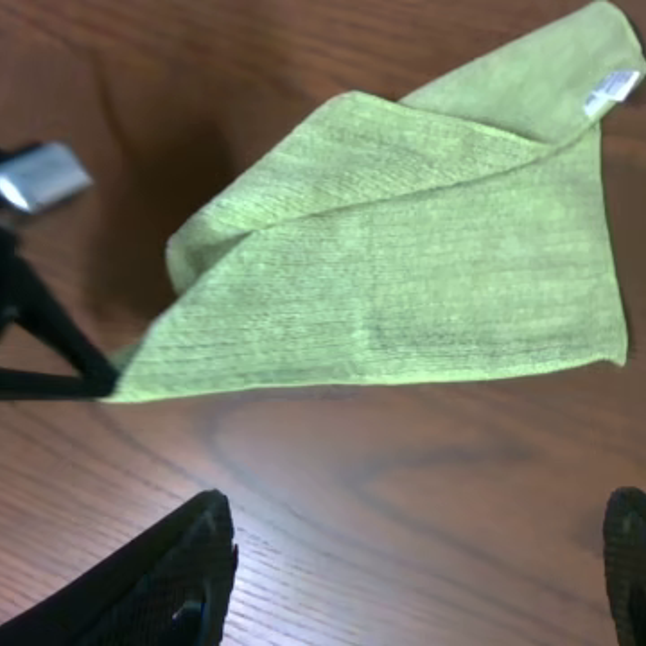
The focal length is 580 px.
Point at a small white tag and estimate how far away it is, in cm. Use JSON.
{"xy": [618, 83], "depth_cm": 35.5}
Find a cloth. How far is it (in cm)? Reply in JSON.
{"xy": [393, 261], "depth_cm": 35.5}
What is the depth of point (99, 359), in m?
0.30
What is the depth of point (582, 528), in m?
0.32
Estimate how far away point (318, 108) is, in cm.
38.6
